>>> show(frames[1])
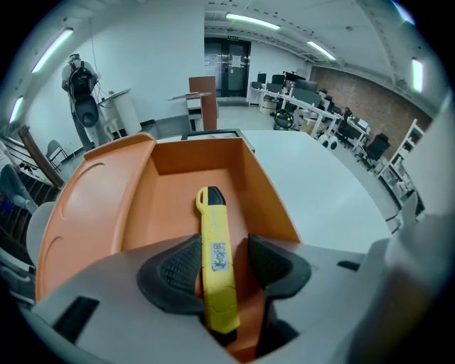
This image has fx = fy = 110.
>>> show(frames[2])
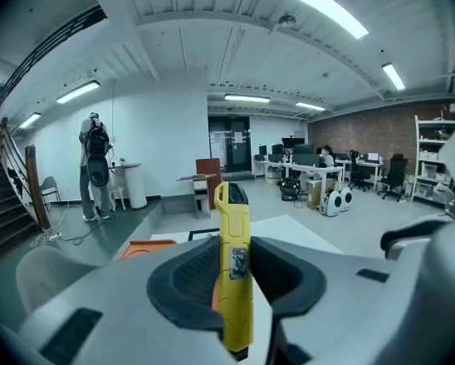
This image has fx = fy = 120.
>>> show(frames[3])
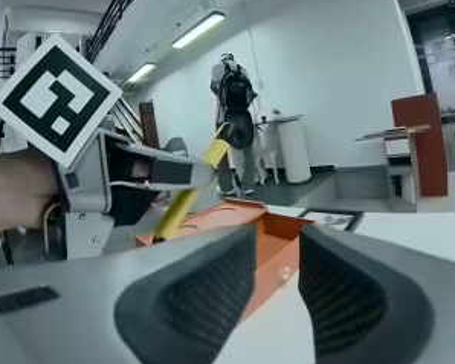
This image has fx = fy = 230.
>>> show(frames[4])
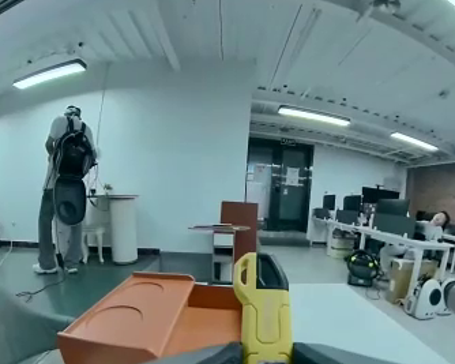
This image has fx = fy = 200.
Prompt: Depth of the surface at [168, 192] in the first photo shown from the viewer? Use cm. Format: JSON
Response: {"value_cm": 15}

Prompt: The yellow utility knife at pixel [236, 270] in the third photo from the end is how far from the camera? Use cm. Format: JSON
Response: {"value_cm": 9}

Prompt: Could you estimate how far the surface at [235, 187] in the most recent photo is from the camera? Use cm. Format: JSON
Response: {"value_cm": 274}

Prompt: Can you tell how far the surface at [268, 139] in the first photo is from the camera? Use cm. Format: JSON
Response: {"value_cm": 28}

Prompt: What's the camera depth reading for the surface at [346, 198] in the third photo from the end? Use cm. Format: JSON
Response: {"value_cm": 176}

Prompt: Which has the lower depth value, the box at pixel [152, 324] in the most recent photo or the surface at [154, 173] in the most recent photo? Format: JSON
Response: {"value": "box at pixel [152, 324] in the most recent photo"}

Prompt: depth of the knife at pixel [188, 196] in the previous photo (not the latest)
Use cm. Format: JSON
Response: {"value_cm": 25}

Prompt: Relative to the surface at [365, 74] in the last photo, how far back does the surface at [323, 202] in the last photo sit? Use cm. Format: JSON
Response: {"value_cm": 182}

